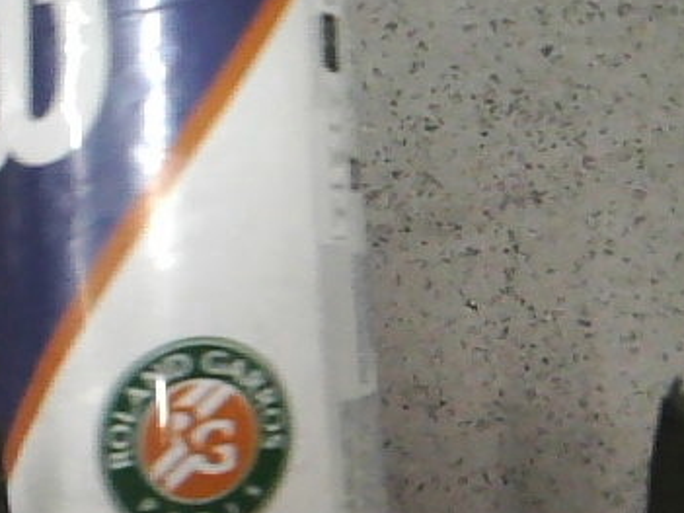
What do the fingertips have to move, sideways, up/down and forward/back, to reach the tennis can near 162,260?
left by 2.2 cm, up by 2.4 cm and forward by 1.1 cm
